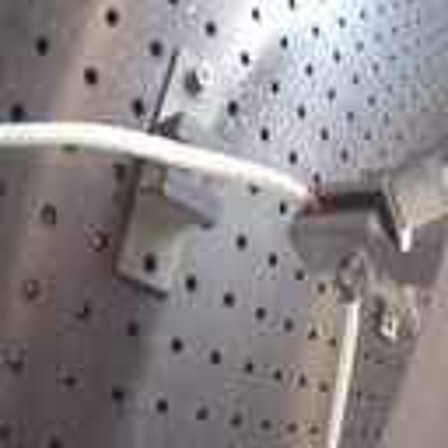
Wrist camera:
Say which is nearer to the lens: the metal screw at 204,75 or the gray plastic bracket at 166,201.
the gray plastic bracket
